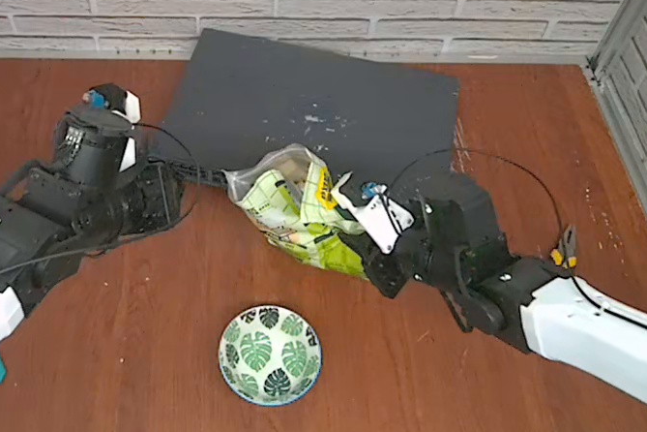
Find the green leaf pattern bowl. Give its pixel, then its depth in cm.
(271, 355), 89.0 cm
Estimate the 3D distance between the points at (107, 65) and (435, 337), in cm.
69.2
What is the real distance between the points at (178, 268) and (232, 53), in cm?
39.9
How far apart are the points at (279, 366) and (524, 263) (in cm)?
35.3
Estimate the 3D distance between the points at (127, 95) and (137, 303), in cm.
37.2
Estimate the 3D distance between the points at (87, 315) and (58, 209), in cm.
42.6
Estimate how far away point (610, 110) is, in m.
1.230
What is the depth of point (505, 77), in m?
1.220
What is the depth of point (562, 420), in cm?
85.2
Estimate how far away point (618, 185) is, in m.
1.074
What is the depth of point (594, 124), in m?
1.148
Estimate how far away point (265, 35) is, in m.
1.229
